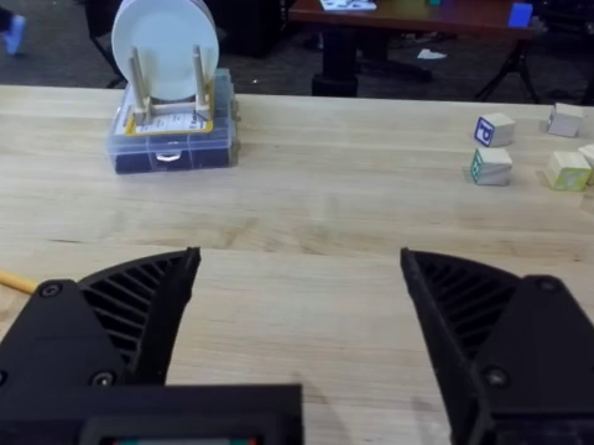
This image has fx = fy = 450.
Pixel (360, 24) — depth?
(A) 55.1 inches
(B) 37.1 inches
A

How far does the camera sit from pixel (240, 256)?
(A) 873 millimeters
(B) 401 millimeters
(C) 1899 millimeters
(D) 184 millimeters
B

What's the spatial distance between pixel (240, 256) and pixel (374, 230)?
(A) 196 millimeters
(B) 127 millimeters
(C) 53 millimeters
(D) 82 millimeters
B

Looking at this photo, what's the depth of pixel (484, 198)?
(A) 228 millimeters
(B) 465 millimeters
B

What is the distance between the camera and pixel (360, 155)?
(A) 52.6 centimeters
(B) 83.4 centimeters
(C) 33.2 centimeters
A

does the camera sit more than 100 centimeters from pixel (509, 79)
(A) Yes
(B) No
A

